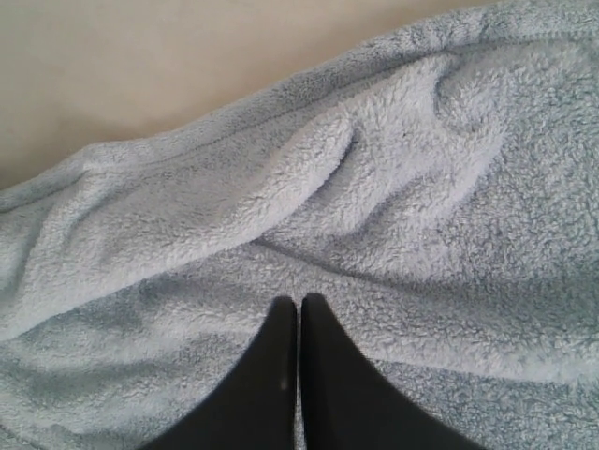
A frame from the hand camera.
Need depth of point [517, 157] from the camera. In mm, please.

Approximately 205 mm.

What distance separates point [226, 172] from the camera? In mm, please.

Approximately 257 mm.

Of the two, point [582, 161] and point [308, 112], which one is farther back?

Point [308, 112].

